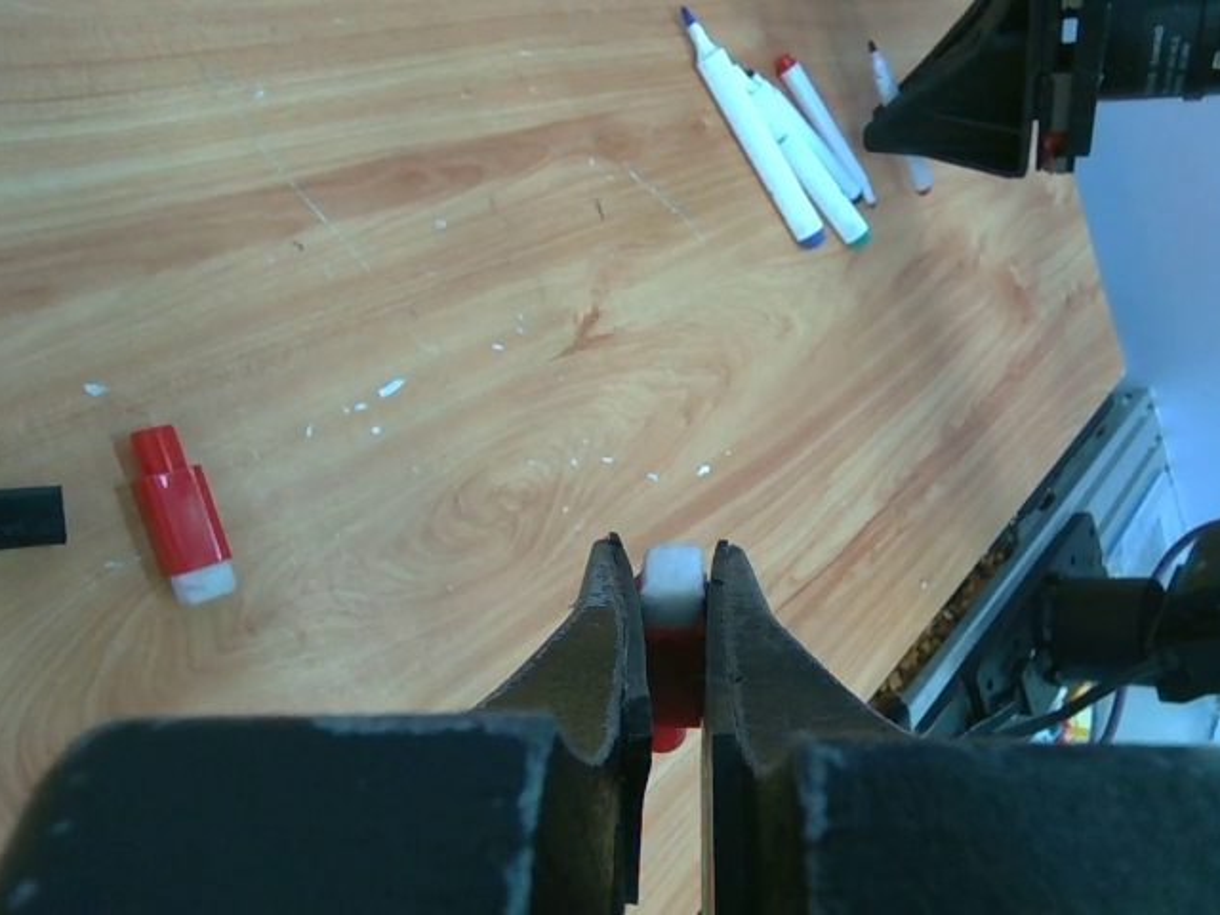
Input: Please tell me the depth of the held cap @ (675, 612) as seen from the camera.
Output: 11.1 centimeters.
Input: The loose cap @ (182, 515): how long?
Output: 4.1 centimeters.
